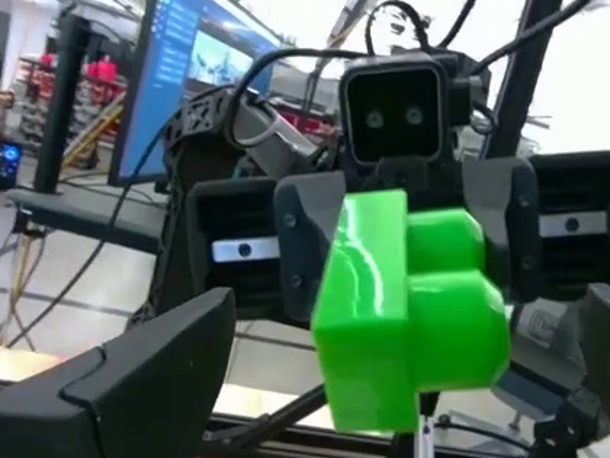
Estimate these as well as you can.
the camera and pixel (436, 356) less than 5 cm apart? Nope
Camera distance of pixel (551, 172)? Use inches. 7.4 in
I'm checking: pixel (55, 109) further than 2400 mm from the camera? Nope
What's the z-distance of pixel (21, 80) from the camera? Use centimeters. 506.3 cm
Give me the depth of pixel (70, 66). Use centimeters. 110.3 cm
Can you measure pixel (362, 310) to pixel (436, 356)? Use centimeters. 1.9 cm
